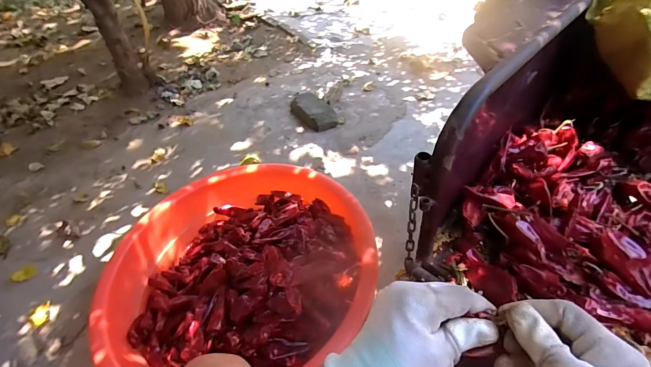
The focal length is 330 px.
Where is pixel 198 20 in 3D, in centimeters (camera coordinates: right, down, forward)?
(-80.0, -102.5, 210.7)

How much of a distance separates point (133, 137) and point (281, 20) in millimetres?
1193

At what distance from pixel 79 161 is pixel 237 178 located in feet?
2.657

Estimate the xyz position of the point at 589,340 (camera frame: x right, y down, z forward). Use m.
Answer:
(0.177, 0.105, 0.225)

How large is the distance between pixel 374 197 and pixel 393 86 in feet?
2.360

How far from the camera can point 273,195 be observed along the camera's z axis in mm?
922

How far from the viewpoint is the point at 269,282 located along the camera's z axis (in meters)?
0.612

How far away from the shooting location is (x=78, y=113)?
152.3cm

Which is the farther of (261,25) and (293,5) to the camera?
(293,5)

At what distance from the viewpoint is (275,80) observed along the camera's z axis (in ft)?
5.364

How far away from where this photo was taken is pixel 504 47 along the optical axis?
1.252 feet

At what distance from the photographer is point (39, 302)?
0.908m

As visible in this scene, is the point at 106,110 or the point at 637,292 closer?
the point at 637,292

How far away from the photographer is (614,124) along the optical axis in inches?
21.74

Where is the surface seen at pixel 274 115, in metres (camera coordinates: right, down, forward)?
(-0.215, -0.286, 1.409)

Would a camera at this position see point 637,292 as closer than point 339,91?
Yes

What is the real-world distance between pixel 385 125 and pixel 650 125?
85.3 cm

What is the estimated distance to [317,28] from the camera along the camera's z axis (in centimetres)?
205.1

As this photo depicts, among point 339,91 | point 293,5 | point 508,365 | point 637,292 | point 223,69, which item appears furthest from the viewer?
point 293,5

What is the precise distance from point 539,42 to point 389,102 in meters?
1.082

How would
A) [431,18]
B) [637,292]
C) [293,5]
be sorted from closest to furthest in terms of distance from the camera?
[637,292] < [431,18] < [293,5]

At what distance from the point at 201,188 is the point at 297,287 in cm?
42.2

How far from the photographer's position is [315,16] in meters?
2.225
